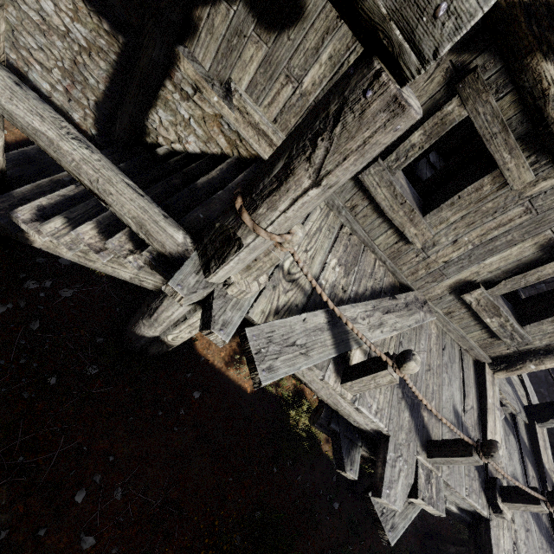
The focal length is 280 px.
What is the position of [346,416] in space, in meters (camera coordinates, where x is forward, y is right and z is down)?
(2.99, 0.75, 1.51)

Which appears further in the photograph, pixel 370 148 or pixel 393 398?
pixel 393 398

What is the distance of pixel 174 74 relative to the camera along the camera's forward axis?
3.57m

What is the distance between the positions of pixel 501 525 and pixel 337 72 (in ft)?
19.5

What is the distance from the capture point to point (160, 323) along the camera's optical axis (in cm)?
296

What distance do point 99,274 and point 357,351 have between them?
3.76 metres

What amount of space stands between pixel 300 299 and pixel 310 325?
308mm

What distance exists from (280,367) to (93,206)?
258 centimetres

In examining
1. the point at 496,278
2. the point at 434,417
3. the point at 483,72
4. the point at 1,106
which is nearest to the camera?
the point at 1,106

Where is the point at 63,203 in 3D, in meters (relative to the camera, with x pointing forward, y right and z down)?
(2.97, -2.29, -0.78)

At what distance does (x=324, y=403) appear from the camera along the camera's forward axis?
3301 millimetres

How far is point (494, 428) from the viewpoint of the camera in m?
4.37

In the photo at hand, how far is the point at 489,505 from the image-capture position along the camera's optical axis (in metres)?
3.61

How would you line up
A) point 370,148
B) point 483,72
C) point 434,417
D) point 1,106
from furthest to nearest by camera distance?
point 434,417, point 483,72, point 1,106, point 370,148

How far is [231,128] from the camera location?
3.77 meters

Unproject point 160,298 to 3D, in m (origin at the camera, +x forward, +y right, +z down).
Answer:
(2.68, -1.13, 0.21)

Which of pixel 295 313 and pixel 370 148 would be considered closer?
pixel 370 148

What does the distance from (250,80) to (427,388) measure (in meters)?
4.57

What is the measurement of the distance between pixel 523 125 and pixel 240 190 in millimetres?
3142

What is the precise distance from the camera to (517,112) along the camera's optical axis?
2.84 metres

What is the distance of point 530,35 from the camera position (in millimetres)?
2400

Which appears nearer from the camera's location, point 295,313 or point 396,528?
point 295,313

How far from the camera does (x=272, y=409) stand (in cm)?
494
